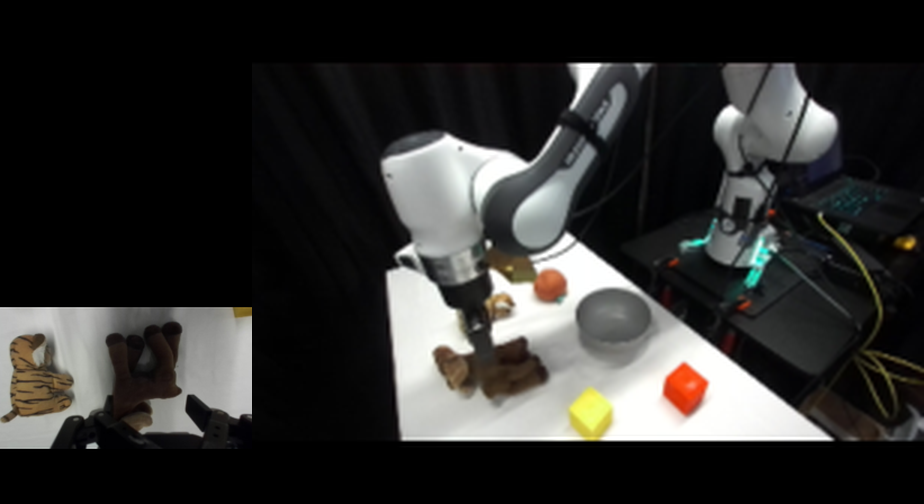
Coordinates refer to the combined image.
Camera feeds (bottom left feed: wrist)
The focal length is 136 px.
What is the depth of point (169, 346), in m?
0.217
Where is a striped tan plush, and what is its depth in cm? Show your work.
Location: (35, 380)
Edge pixels: (36, 415), (45, 337)
Size in the image = √((45 - 36)² + (415 - 337)²) = 79 px
Physical size ≈ 12.2 cm
Depth = focal length · physical size / size in the image = 136 · 12.2 / 79 = 21.0 cm
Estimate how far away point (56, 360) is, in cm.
25.3
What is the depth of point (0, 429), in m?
0.299
